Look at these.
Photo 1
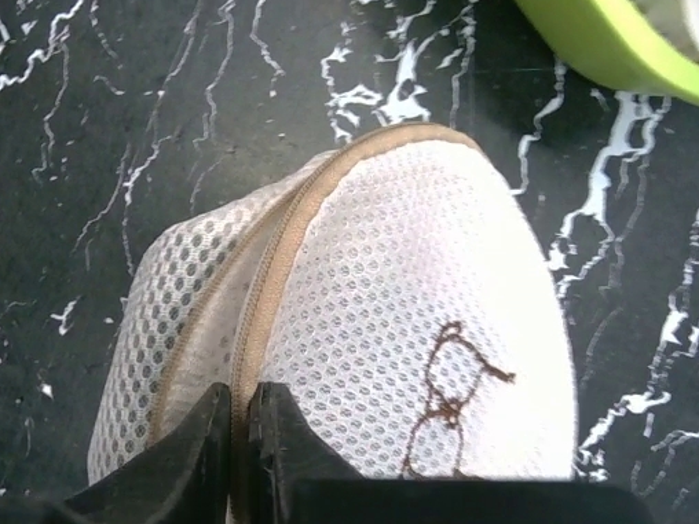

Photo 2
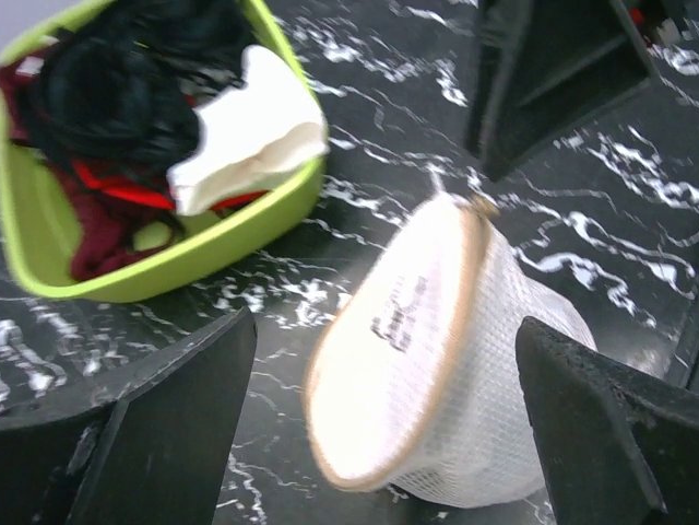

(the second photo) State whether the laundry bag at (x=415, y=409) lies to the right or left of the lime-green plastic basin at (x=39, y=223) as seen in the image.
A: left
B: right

B

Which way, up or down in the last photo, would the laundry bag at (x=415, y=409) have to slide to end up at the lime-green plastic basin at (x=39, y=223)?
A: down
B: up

B

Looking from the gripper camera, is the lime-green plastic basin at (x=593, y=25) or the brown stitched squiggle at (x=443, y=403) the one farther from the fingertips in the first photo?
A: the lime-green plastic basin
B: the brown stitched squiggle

A

